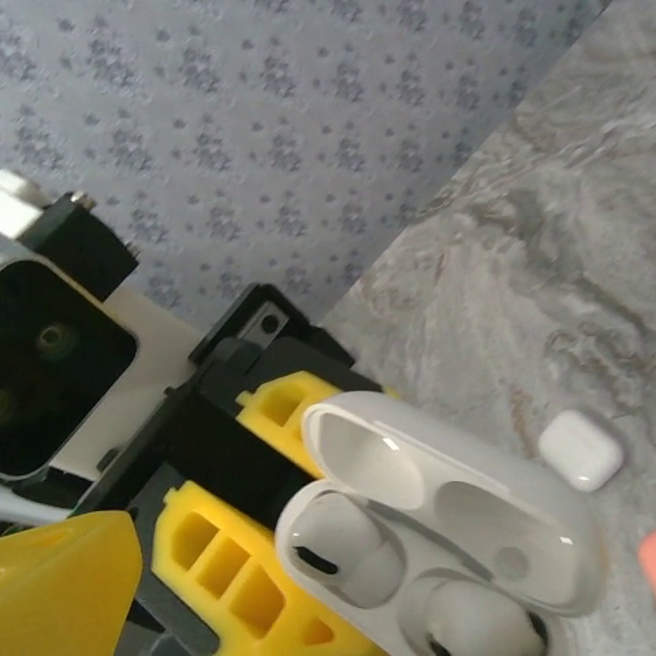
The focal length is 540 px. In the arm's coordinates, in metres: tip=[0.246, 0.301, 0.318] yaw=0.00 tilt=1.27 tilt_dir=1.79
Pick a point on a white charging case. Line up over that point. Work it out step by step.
White charging case: pixel (454, 491)
Where the gripper would land: (412, 536)
Offset right in the image ~ 0.012 m
Offset up in the image ~ 0.004 m
Image right, in the arm's axes = (cos(yaw), sin(yaw)) = (cos(0.00), sin(0.00)) = (1.000, 0.000)
Image up, in the arm's axes = (-sin(yaw), cos(yaw)) = (0.000, 1.000)
Move = offset right * image right + offset up * image up = 0.012 * (1.000, 0.000) + 0.004 * (0.000, 1.000) = (0.012, 0.004) m
Goal = tip + move = (0.246, 0.301) + (0.012, 0.004) = (0.258, 0.305) m
Length of the move = sqrt(0.012**2 + 0.004**2) = 0.013 m
Lined up to begin with (within 0.02 m)? 0.013 < 0.02, so yes
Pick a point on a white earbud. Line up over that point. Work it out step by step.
White earbud: pixel (451, 618)
Where the gripper would land: (412, 536)
Offset right in the image ~ 0.003 m
Offset up in the image ~ -0.012 m
Image right, in the arm's axes = (cos(yaw), sin(yaw)) = (cos(0.00), sin(0.00)) = (1.000, 0.000)
Image up, in the arm's axes = (-sin(yaw), cos(yaw)) = (0.000, 1.000)
Move = offset right * image right + offset up * image up = 0.003 * (1.000, 0.000) + (-0.012) * (0.000, 1.000) = (0.003, -0.012) m
Goal = tip + move = (0.246, 0.301) + (0.003, -0.012) = (0.249, 0.289) m
Length of the move = sqrt(0.003**2 + (-0.012)**2) = 0.012 m
Lined up to begin with (within 0.02 m)? 0.012 < 0.02, so yes
